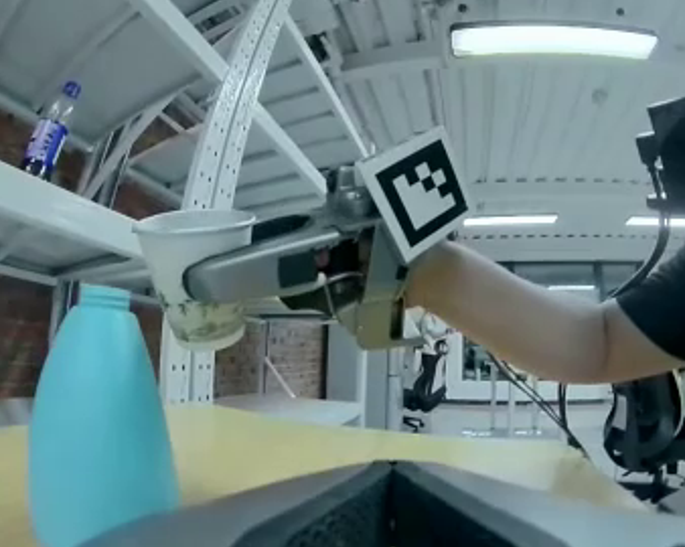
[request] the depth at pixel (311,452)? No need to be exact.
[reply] 31 centimeters
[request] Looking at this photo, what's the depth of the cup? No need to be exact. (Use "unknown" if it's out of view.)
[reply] 18 centimeters
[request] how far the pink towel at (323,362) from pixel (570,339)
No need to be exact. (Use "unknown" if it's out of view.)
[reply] unknown
